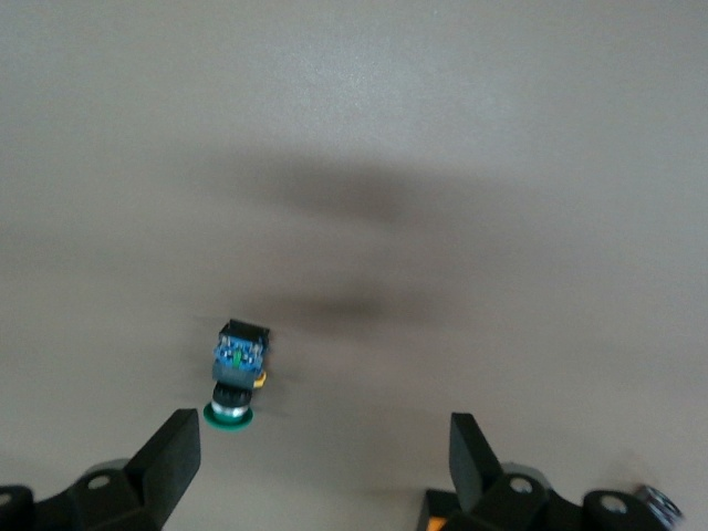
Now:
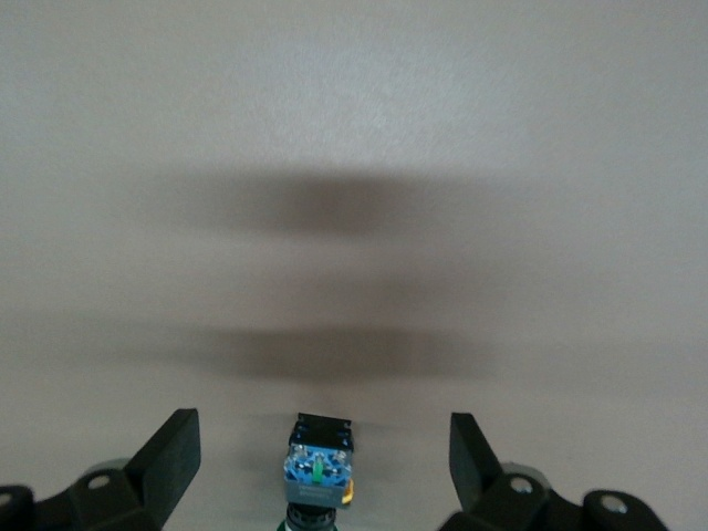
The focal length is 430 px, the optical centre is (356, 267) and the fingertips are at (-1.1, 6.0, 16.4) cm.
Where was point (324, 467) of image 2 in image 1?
[242, 355]
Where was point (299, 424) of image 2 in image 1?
[229, 325]
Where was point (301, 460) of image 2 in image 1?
[225, 348]
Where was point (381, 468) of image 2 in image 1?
[293, 368]
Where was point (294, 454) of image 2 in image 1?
[221, 343]
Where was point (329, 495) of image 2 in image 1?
[243, 378]
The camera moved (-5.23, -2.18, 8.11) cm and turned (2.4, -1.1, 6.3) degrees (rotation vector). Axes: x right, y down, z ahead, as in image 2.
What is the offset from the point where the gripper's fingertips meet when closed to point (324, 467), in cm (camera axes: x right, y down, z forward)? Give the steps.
Match in image 1: (242, 355)
Lens distortion: small
Without the rotation = (242, 355) rotated by (-2.4, 1.1, -6.3) degrees = (261, 385)
Parallax in y = 385 - 467 = -82 px
Pixels from centre = 385 - 267 = 118 px
Depth = (focal length * move down - pixels from centre * move ahead) / parallax = (430 * (-2.18) - 118 * 8.11) / (-82) = (-937.4 - 956.98) / (-82) = -1894.38 / (-82) = 23.1 cm
Right of the camera = (x - centre x) * depth / focal length = (324 - 356) * 23.1 / 430 = -1.7 cm
Down from the camera = (y - centre y) * depth / focal length = (467 - 267) * 23.1 / 430 = 10.7 cm
Offset = (right, down, depth) - fingertips = (-1.7, 10.7, 23.1) - (-1.1, 6.0, 16.4) = (-0.6, 4.7, 6.7) cm
Between the fingers? no
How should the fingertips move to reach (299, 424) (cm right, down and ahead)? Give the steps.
Match in image 1: (229, 325)
Lens distortion: small
Without the rotation = (229, 325) rotated by (-2.4, 1.1, -6.3) degrees = (245, 356)
Parallax in y = 356 - 424 = -68 px
Pixels from centre = 356 - 267 = 89 px
Depth = (focal length * move down - pixels from centre * move ahead) / parallax = (430 * (-2.18) - 89 * 8.11) / (-68) = (-937.4 - 721.79) / (-68) = -1659.19 / (-68) = 24.4 cm
Right of the camera = (x - centre x) * depth / focal length = (299 - 356) * 24.4 / 430 = -3.2 cm
Down from the camera = (y - centre y) * depth / focal length = (424 - 267) * 24.4 / 430 = 8.9 cm
Offset = (right, down, depth) - fingertips = (-3.2, 8.9, 24.4) - (-1.1, 6.0, 16.4) = (-2.1, 2.9, 8.0) cm
Between the fingers? no
